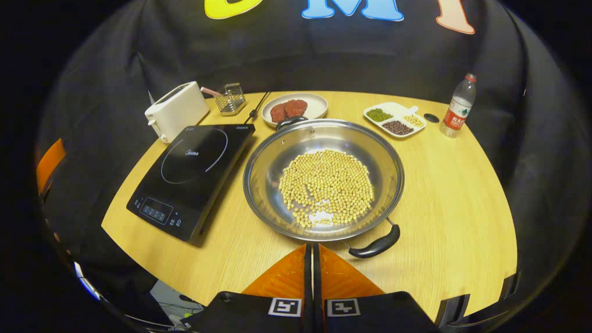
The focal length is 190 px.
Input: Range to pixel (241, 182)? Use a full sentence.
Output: The distance between the lens and pixel (241, 182) is 39.6cm.
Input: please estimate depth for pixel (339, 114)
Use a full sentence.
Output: The camera sees pixel (339, 114) at a depth of 54.8cm.
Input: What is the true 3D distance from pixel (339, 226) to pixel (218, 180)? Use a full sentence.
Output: The vector from pixel (339, 226) to pixel (218, 180) has a length of 24.2cm.
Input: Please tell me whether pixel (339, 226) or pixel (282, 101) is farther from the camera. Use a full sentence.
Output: Of pixel (339, 226) and pixel (282, 101), the more distant from the viewpoint is pixel (282, 101).
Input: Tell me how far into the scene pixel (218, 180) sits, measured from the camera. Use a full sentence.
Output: Pixel (218, 180) lies at roughly 34.0cm from the camera.
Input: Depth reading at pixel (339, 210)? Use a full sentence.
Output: The camera is separated from pixel (339, 210) by 31.4cm.
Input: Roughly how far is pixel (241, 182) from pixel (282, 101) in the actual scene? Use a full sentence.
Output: The segment joining pixel (241, 182) and pixel (282, 101) has a length of 37.5cm.
